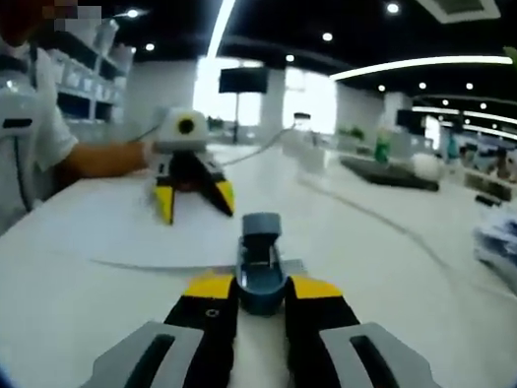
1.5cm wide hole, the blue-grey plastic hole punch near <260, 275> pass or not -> no
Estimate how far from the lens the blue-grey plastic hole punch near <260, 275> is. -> It's roughly 116mm from the lens.
